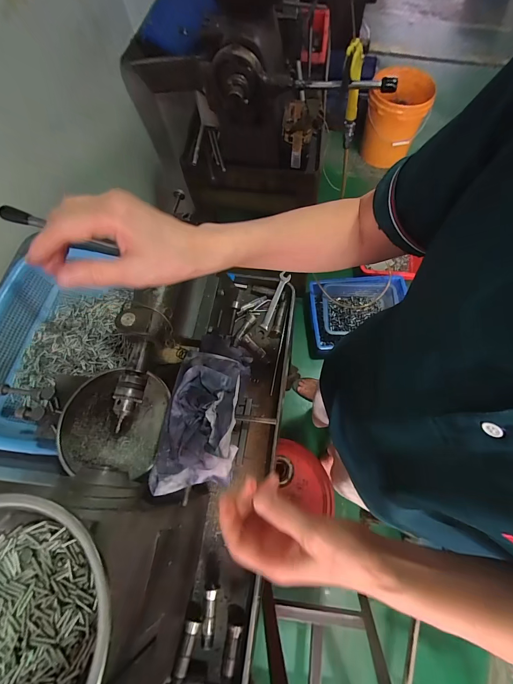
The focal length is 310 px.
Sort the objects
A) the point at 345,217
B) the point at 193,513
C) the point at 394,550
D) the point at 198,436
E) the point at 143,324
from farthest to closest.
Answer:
1. the point at 193,513
2. the point at 143,324
3. the point at 198,436
4. the point at 345,217
5. the point at 394,550

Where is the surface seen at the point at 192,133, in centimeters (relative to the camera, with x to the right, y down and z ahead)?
(-18.3, -60.8, 89.8)

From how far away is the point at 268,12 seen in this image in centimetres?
62.7

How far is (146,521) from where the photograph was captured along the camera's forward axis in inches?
14.74

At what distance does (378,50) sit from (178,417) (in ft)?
9.252

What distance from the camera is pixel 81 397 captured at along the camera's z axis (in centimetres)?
45.7

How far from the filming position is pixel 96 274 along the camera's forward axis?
23.4 centimetres

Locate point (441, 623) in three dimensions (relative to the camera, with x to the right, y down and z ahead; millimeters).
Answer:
(140, 210, 236)

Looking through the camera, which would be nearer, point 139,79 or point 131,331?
point 131,331

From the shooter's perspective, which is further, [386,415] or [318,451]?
[318,451]

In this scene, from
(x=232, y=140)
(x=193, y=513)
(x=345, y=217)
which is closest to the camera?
(x=345, y=217)

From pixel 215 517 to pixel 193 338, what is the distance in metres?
0.309

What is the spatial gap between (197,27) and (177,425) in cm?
103.9

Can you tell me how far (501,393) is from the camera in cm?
15.8

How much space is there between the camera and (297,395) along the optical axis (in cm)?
127.6

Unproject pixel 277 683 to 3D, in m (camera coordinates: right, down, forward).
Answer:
(0.042, 0.610, 0.596)

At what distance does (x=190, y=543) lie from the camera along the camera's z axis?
1.629ft

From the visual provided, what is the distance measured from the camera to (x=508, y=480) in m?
0.172

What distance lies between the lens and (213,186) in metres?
0.861

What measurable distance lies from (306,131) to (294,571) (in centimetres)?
82.1

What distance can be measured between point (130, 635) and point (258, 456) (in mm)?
280

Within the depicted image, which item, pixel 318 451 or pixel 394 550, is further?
pixel 318 451

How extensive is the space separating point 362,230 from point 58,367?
574mm
